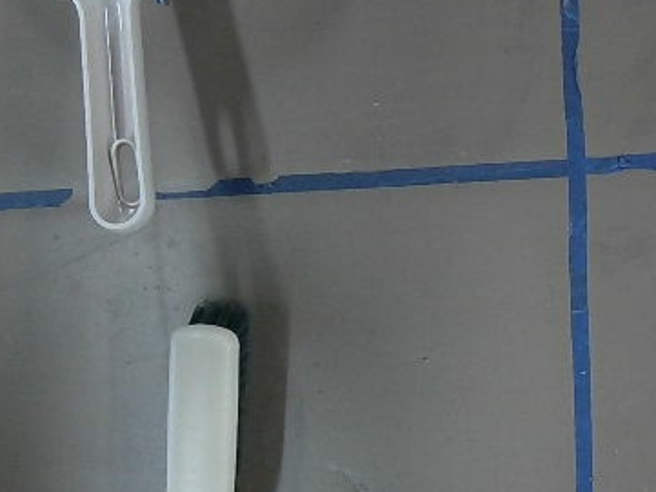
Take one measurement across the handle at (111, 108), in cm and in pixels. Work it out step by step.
Physical size: about 2.9 cm
Opposite edges: (86, 111), (143, 106)
Apparent size = sqrt((143 - 86)^2 + (111 - 106)^2) = 57 px
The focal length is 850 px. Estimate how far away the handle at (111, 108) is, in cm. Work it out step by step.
Depth = focal length * physical size / apparent size = 850 * 2.9 / 57 = 43.2 cm
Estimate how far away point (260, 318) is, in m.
0.51
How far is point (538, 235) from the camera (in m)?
0.49
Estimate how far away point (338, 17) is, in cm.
48.5
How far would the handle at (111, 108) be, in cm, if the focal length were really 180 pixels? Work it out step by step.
Depth = focal length * physical size / apparent size = 180 * 2.9 / 57 = 9.2 cm
